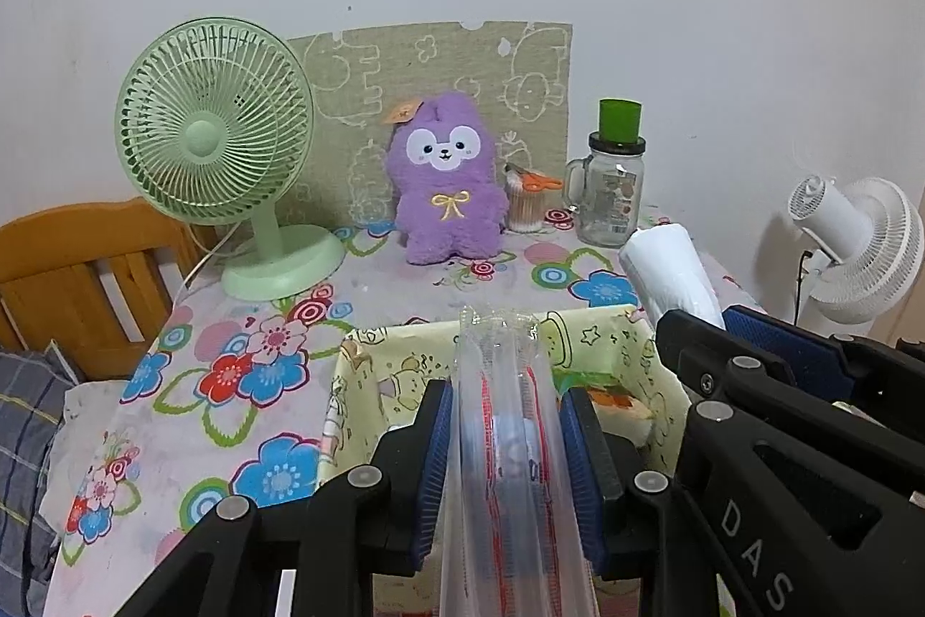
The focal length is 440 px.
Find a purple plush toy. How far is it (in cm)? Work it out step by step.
Location: (440, 159)
Opposite edges: (397, 186), (493, 170)
Span in pixels = √((493 - 397)² + (186 - 170)²) = 97 px
True span ≈ 12.0 cm
Depth = focal length × true span / span in pixels = 440 × 12.0 / 97 = 54.4 cm
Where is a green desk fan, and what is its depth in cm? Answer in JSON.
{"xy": [213, 110], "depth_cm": 31.3}
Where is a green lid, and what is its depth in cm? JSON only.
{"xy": [620, 117], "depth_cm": 48.4}
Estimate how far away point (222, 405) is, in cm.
32.9
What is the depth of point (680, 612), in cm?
4.3
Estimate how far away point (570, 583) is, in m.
0.080
